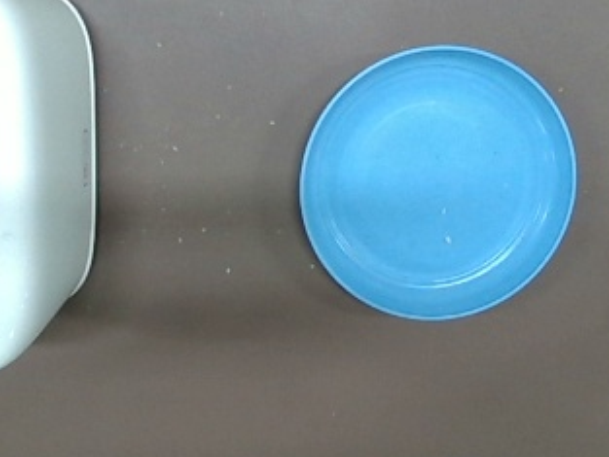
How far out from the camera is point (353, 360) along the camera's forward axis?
0.59 m

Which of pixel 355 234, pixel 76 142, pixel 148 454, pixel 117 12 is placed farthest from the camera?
pixel 148 454

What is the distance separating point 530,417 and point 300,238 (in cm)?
23.6

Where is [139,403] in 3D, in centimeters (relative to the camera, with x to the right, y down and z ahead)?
(-12.9, 13.6, 58.8)

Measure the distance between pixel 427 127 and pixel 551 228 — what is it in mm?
118

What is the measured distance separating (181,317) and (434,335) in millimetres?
195

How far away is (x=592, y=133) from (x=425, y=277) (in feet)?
0.54

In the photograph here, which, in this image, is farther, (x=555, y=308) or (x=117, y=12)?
(x=555, y=308)

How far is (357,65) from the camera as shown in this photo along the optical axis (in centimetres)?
54.1

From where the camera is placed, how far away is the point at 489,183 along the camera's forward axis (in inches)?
21.99

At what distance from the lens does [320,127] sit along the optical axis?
527mm

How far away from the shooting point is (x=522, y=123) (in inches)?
21.48

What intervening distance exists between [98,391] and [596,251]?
39.7 cm

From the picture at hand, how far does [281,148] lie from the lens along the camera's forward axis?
0.55 metres

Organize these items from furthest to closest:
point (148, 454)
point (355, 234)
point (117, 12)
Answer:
point (148, 454), point (355, 234), point (117, 12)

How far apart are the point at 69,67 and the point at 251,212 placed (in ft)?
0.57

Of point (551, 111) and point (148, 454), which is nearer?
point (551, 111)

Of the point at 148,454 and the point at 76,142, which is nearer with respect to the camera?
the point at 76,142

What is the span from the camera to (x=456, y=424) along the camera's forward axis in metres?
0.61

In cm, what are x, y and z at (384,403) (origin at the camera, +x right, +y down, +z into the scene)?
(6.2, 13.7, 60.2)

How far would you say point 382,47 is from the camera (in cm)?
53.9

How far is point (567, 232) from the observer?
581 mm

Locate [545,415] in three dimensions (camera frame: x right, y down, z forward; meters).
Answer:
(0.191, 0.148, 0.614)
